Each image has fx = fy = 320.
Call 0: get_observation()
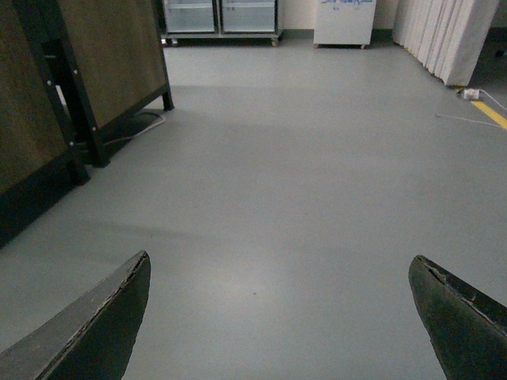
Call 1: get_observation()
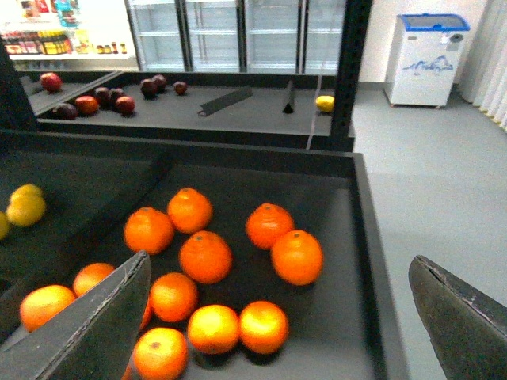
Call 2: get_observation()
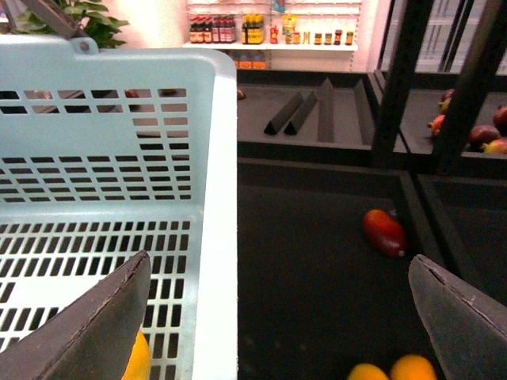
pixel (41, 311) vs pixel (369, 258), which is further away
Pixel (369, 258).
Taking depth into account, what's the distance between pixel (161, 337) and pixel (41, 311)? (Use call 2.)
5 in.
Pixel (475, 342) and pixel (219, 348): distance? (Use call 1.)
16 in.
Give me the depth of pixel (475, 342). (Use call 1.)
3 in.
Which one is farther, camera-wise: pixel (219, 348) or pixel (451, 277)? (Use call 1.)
Pixel (219, 348).
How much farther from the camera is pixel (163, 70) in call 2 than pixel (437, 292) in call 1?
7 in.
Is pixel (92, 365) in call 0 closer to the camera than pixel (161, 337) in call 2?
Yes.
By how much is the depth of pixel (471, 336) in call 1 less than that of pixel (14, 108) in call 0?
31 in.
